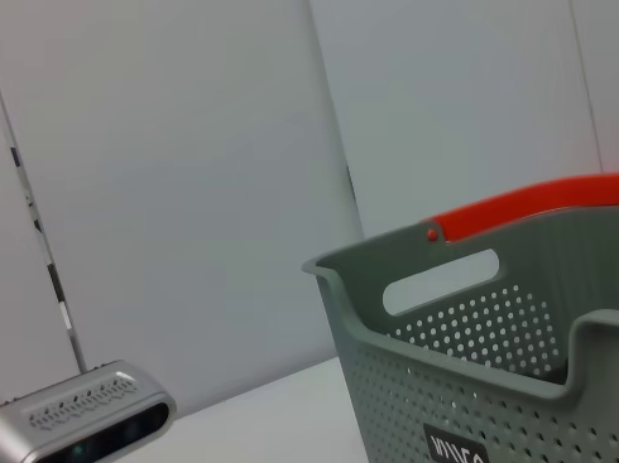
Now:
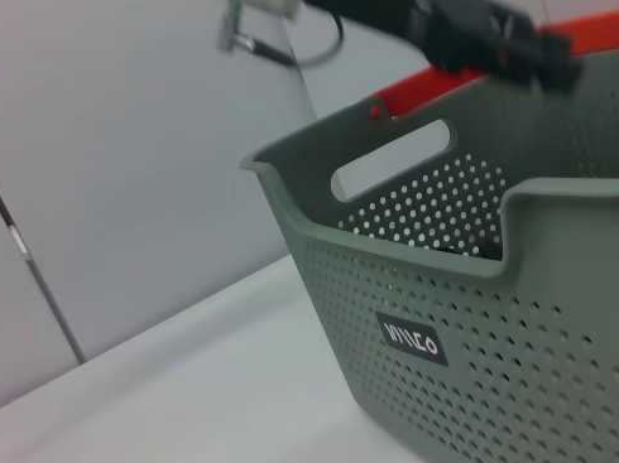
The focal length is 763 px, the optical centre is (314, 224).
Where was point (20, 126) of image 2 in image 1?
[88, 209]
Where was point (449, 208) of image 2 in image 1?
[492, 335]
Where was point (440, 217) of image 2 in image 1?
[483, 342]
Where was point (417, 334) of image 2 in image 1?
[465, 451]
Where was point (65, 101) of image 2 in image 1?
[132, 190]
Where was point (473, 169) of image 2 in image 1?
[519, 300]
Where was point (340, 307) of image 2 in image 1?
[385, 416]
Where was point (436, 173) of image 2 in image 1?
[483, 299]
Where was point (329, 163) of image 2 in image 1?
[384, 276]
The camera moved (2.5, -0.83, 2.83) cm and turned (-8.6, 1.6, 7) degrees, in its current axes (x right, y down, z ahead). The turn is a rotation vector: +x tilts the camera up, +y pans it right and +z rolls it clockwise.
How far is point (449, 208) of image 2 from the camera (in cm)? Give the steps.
In image 1: (492, 335)
Lens distortion: small
With the camera's turn undone = (492, 335) rotated by (8.6, -1.6, -7) degrees = (473, 199)
Disparity in x = 473 - 449 = 24 px
Pixels from centre = 473 - 314 = 159 px
Depth = (focal length × move right - pixels from centre × move ahead) / disparity = (763 × 2.5 - 159 × 2.83) / 24 = (1907.5 - 449.97) / 24 = 1457.53 / 24 = 60.7 cm
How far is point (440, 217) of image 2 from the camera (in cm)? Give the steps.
In image 1: (483, 342)
Lens distortion: small
With the camera's turn undone = (483, 342) rotated by (8.6, -1.6, -7) degrees = (465, 207)
Disparity in x = 465 - 440 = 25 px
Pixels from centre = 465 - 314 = 151 px
Depth = (focal length × move right - pixels from centre × move ahead) / disparity = (763 × 2.5 - 151 × 2.83) / 25 = (1907.5 - 427.33) / 25 = 1480.17 / 25 = 59.2 cm
